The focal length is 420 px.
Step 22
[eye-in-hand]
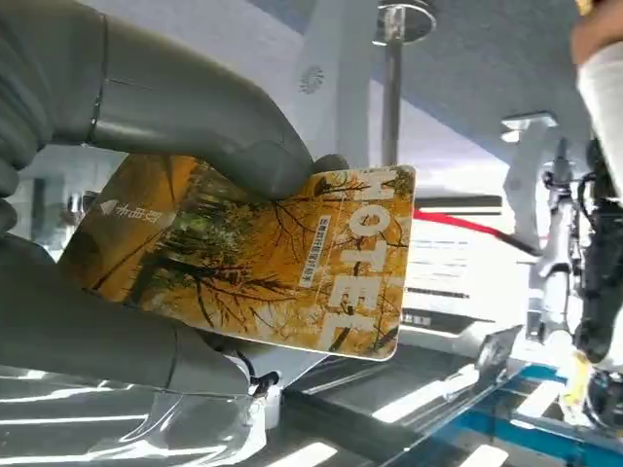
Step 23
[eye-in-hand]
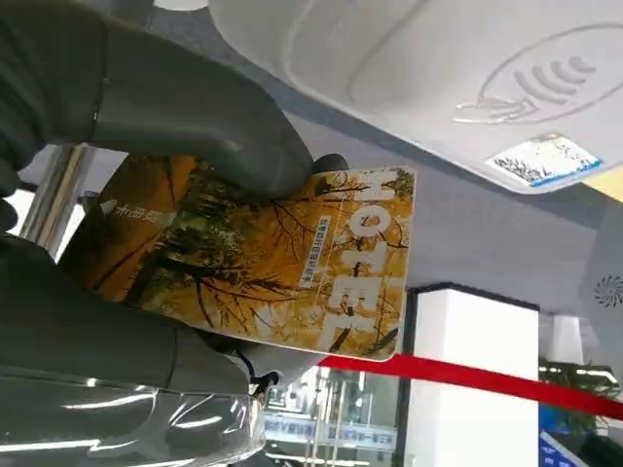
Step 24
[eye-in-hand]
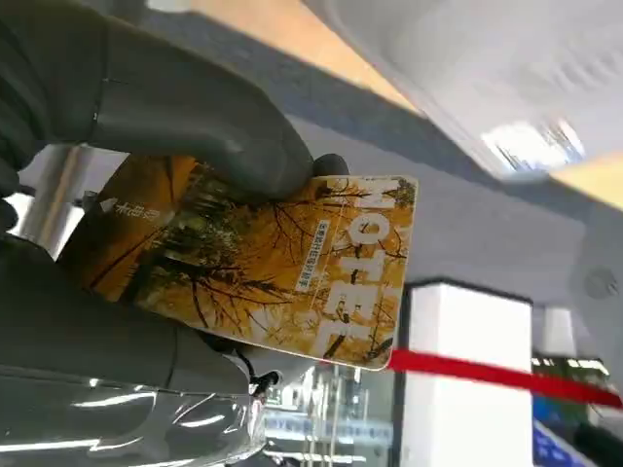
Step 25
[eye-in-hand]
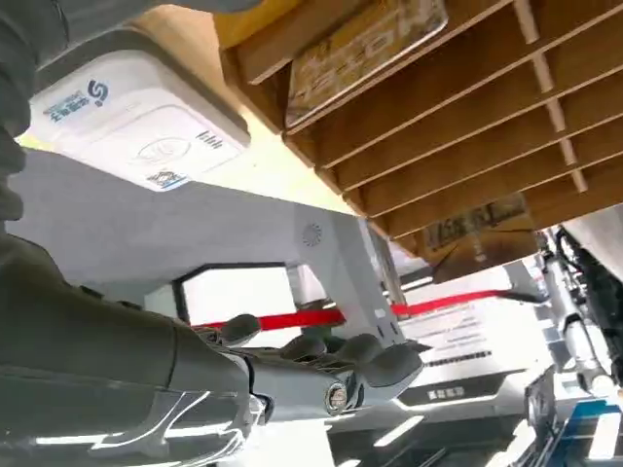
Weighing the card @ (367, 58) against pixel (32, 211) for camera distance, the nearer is the card @ (367, 58).
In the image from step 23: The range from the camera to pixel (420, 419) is 10 ft.
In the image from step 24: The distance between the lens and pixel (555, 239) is 7 ft.
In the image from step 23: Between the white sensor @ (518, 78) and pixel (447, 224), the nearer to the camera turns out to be the white sensor @ (518, 78).
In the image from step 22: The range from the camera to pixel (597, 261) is 5 ft.
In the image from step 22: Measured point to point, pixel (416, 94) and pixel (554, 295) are 6 ft apart.
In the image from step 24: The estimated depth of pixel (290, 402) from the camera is 11 ft.
